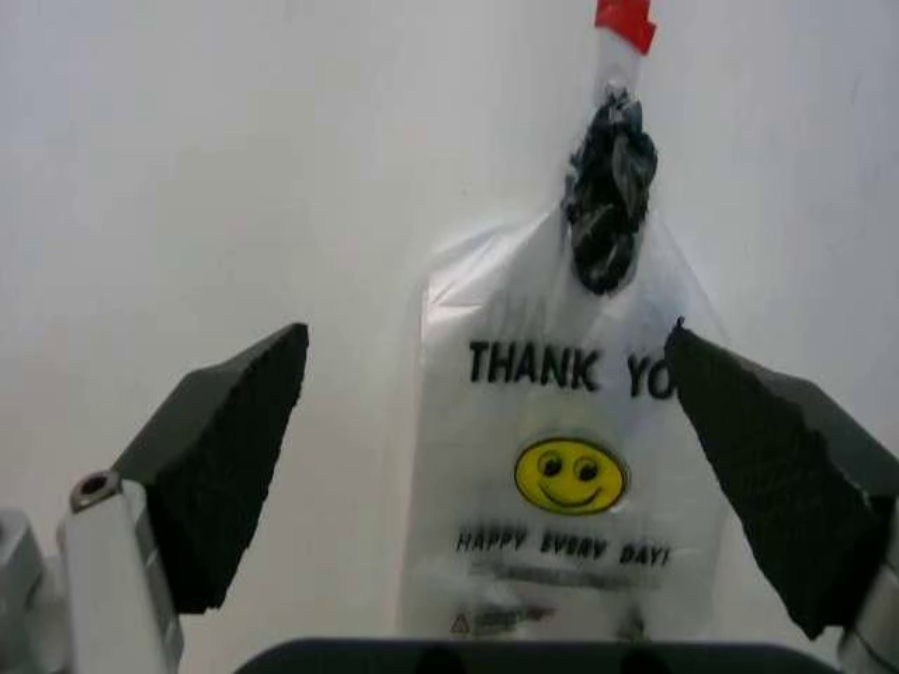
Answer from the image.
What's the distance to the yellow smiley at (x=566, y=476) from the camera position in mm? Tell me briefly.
About 452 millimetres.
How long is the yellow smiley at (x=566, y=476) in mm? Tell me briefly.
Maybe 109 millimetres.
